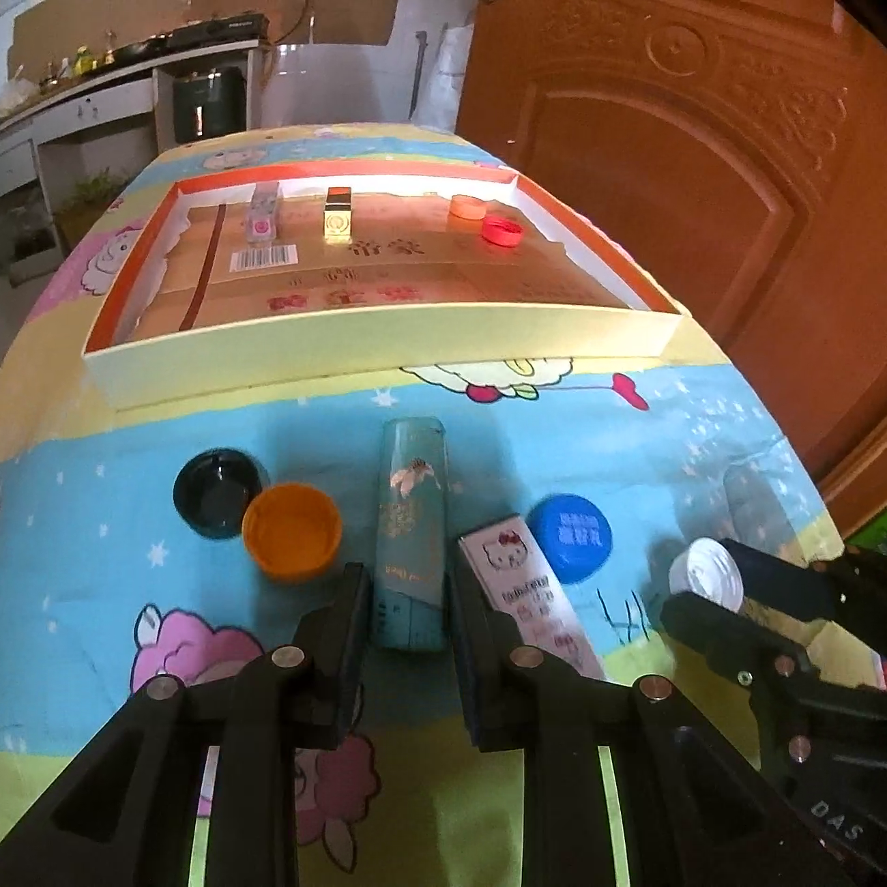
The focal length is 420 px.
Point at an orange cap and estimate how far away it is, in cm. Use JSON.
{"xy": [291, 528], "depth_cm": 12.4}
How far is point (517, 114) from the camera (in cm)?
52.5
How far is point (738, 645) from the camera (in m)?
0.088
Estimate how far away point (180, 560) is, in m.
0.121
